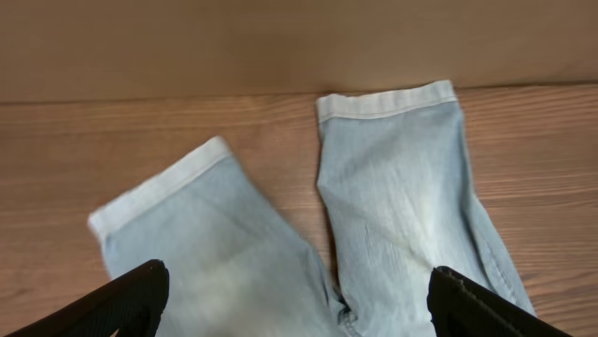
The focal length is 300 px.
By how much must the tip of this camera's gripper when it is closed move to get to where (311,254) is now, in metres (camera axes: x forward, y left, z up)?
(0.290, -0.016, -0.074)

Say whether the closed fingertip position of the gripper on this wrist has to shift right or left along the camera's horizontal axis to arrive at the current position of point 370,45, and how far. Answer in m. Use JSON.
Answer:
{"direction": "right", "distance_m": 0.076}

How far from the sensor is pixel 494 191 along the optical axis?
40.3 centimetres

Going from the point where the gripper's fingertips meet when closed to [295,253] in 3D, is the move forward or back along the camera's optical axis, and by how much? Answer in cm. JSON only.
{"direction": "forward", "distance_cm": 29.1}

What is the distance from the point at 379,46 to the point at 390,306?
0.996ft

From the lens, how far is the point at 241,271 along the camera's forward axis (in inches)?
15.02

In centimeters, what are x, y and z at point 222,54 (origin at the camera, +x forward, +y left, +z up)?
(33.0, 8.4, 12.5)

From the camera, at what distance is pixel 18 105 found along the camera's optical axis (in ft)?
1.451

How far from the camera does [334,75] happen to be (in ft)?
1.272

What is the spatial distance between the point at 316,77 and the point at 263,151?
12.2 cm

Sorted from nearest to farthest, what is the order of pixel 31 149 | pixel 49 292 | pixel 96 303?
pixel 96 303 → pixel 49 292 → pixel 31 149

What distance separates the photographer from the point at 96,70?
35.3cm

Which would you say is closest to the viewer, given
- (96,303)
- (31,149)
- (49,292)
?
(96,303)

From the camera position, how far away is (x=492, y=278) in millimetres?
375

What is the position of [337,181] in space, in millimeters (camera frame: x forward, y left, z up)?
(409, -51, -16)

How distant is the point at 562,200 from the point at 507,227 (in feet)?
0.278

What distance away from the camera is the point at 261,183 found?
0.410 m

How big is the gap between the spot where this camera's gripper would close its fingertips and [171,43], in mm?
294

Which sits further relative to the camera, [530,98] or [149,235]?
[530,98]

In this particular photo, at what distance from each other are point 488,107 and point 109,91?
1.740ft

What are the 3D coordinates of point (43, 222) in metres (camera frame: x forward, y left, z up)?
(0.400, 0.342, -0.070)

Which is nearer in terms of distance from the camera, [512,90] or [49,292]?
[49,292]

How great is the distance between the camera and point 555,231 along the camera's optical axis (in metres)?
0.389

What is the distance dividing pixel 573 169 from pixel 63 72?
0.663m

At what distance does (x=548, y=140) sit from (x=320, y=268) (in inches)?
14.25

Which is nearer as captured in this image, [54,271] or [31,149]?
[54,271]

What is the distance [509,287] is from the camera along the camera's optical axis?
0.372 meters
